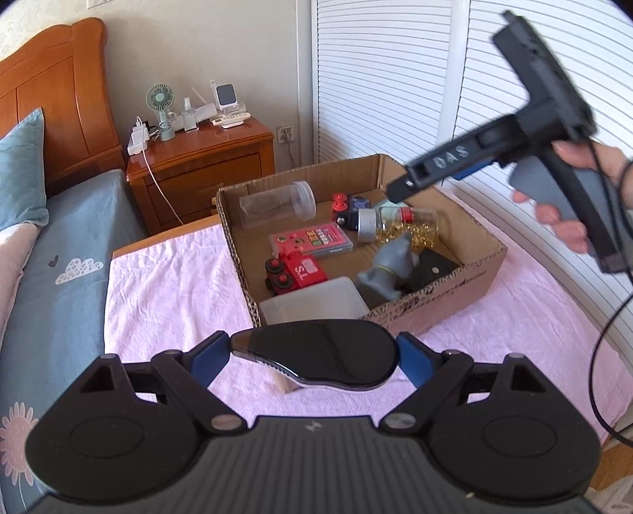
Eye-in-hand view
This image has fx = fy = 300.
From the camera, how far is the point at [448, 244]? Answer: About 33.8 centimeters.
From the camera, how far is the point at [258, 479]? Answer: About 4.2 centimeters.
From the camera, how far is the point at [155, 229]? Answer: About 86.7 centimeters.
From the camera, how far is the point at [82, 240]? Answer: About 53.6 centimeters.
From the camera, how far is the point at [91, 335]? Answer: About 36.8 centimeters.
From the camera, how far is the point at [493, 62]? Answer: About 40.5 centimeters.
